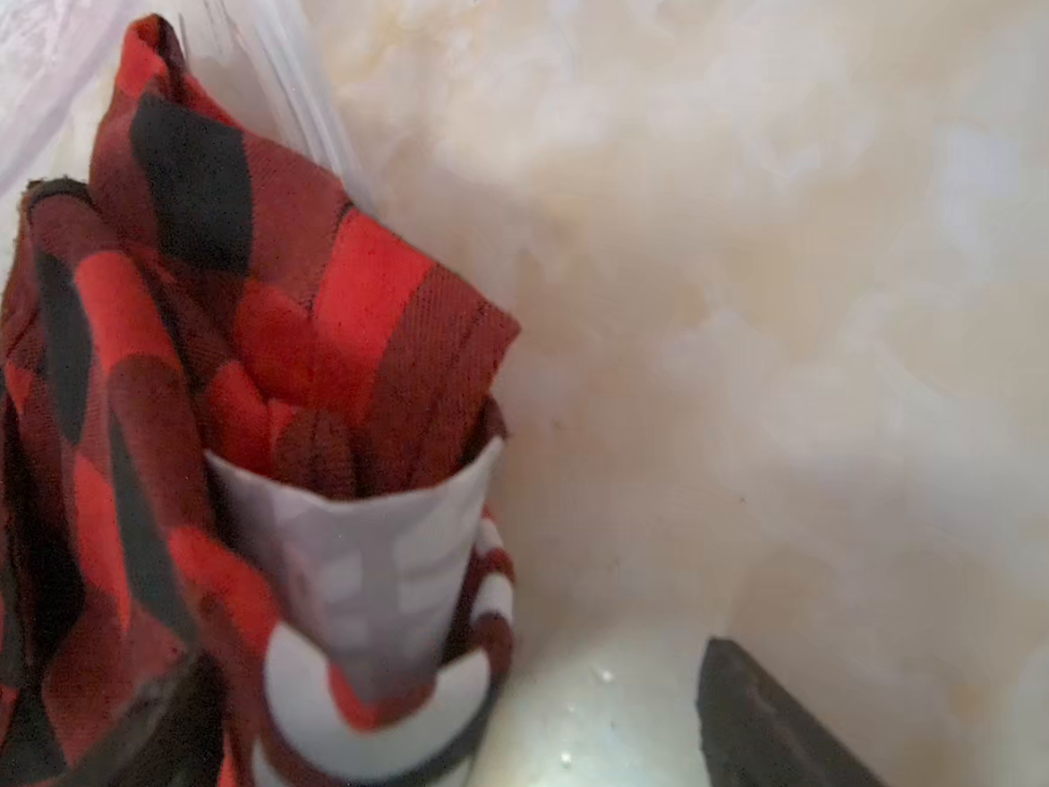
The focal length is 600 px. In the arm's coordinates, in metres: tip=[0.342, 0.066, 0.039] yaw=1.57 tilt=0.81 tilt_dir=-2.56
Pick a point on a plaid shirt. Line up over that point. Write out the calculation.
Plaid shirt: at (222, 314)
Spot straight below the gripper: (451, 698)
Gap right in the picture ≈ -0.053 m
Gap up in the picture ≈ 0.064 m
Picture right, in the arm's axes = (cos(yaw), sin(yaw)) = (cos(1.57), sin(1.57)) = (0.001, 1.000)
Picture up, in the arm's axes = (-sin(yaw), cos(yaw)) = (-1.000, 0.001)
Move = gap right * picture right + gap up * picture up = -0.053 * (0.001, 1.000) + 0.064 * (-1.000, 0.001) = (-0.064, -0.053) m
Goal = tip + move = (0.342, 0.066) + (-0.064, -0.053) = (0.278, 0.013) m
Distance to move = sqrt((-0.064)^2 + (-0.053)^2) = 0.083 m
Lined up before the move (within 0.02 m)? 0.083 >= 0.02, so no
